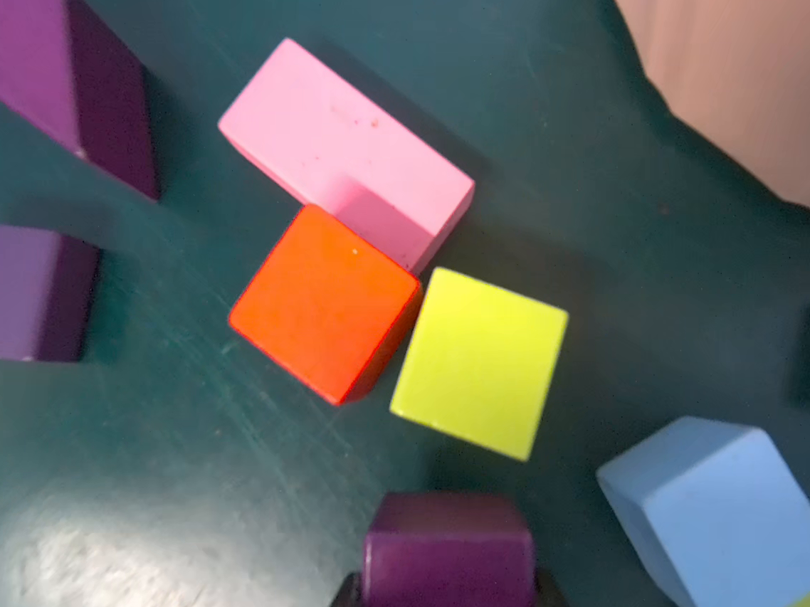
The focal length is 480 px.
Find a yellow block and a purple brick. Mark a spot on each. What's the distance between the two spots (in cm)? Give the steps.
Yellow block: pixel (475, 376), depth ~ 9.7 cm
Purple brick: pixel (11, 289), depth ~ 11.3 cm
Difference in the image plane ~ 11.0 cm
Depth difference = 11.3 - 9.7 = 1.6 cm
Total distance = sqrt(difference in the image plane**2 + depth difference**2) = sqrt(11.0**2 + 1.6**2) = 11.1 cm
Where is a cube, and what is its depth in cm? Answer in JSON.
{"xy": [447, 583], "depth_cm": 8.2}
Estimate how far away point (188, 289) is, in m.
0.129
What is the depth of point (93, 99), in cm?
10.9
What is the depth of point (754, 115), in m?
0.107
